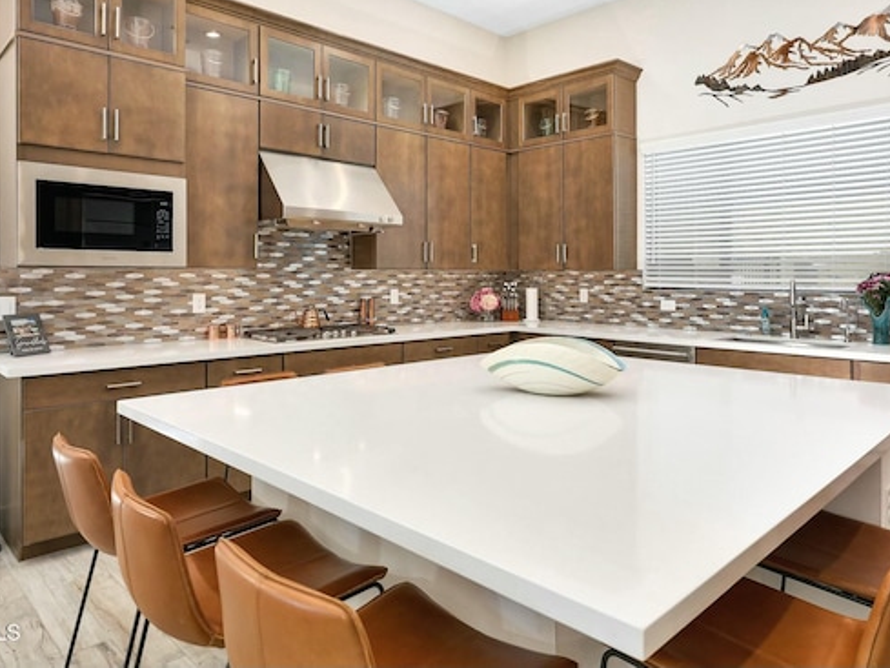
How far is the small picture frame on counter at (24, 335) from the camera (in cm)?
319.3
